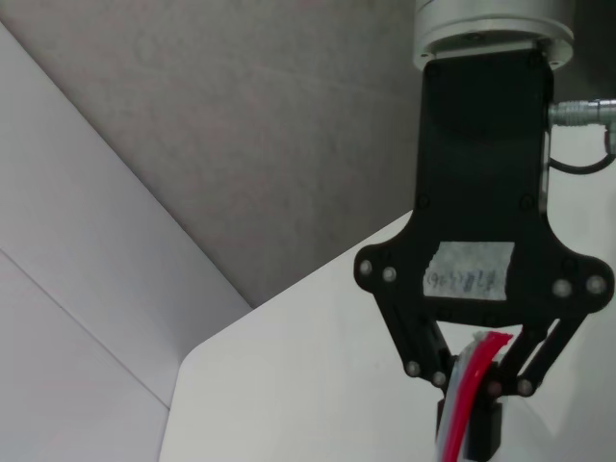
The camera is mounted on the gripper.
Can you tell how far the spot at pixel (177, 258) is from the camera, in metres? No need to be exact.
0.94 metres.
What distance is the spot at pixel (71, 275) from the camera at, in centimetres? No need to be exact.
67 centimetres.
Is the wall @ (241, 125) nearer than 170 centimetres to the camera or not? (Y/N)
Y.
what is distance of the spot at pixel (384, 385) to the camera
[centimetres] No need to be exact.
50 centimetres.
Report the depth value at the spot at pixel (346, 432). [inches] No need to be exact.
19 inches.
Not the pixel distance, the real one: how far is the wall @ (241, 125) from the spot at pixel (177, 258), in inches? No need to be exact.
9 inches.
